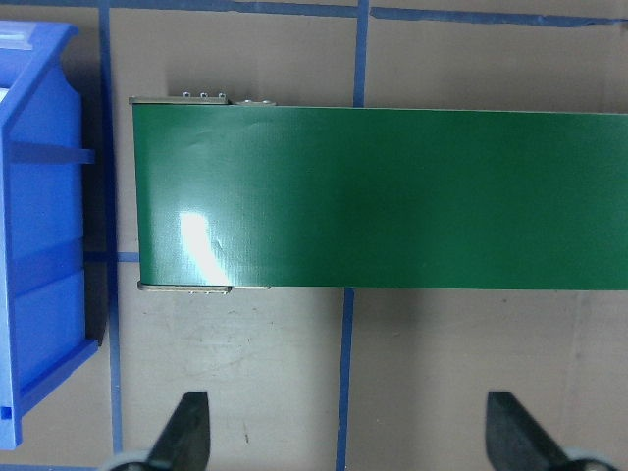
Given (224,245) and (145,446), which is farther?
(145,446)

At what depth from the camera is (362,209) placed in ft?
1.240

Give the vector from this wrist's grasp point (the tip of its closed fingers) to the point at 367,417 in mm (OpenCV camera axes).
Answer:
(42, 134, 324)

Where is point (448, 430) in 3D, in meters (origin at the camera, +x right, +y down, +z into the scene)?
(0.142, 0.207, 0.489)

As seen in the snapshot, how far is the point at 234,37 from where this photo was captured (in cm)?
42.1

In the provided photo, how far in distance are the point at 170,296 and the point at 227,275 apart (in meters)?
0.108

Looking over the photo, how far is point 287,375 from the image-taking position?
18.68 inches

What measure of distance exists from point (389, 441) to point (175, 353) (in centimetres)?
24.5

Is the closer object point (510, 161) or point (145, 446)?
point (510, 161)

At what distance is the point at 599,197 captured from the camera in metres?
0.380

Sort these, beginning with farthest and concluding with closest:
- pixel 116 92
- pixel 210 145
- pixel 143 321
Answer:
pixel 143 321
pixel 116 92
pixel 210 145

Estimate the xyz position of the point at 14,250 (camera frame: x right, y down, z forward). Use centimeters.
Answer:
(-22.0, 1.0, 33.0)

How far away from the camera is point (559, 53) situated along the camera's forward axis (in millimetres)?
430

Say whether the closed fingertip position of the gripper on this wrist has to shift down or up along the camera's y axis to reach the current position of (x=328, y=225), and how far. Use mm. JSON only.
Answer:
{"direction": "up", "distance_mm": 68}

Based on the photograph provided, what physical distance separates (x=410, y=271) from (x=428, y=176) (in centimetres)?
8.1

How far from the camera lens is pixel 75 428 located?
1.572ft

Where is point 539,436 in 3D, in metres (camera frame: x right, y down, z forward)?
(0.057, 0.051, 0.116)

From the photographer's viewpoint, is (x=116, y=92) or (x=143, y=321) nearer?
(x=116, y=92)

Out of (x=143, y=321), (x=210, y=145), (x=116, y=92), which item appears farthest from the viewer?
(x=143, y=321)

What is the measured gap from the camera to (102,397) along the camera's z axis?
18.68 inches

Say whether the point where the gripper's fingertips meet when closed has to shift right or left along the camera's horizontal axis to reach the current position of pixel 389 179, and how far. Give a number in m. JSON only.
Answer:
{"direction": "right", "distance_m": 0.047}

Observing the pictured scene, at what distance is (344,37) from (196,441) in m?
0.386

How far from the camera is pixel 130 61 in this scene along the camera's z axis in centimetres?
42.2

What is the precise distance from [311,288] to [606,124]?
0.296 m

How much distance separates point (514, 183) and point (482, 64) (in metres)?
0.130

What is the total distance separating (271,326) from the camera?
466mm

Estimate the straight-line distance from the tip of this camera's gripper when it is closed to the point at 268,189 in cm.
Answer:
24.1
